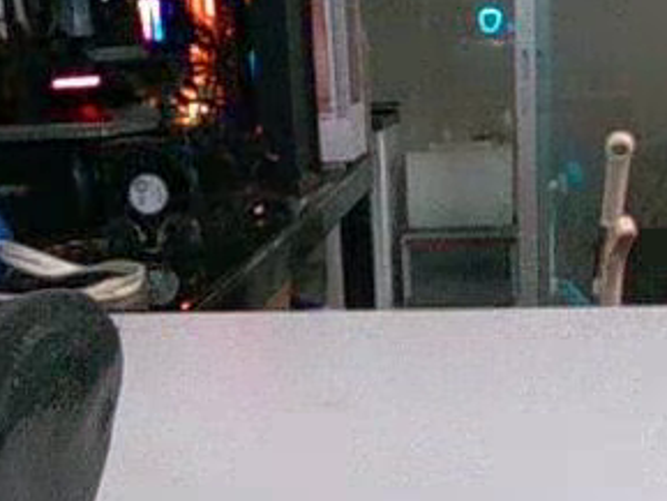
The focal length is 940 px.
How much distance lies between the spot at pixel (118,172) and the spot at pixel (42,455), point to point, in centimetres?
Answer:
about 100.2 cm
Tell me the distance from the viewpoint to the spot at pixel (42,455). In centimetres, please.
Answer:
about 7.7 cm
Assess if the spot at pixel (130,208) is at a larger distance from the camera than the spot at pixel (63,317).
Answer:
yes
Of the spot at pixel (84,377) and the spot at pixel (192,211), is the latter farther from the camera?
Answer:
yes
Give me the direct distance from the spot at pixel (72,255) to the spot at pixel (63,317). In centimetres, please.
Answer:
about 93.3 cm
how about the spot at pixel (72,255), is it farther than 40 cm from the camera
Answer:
yes
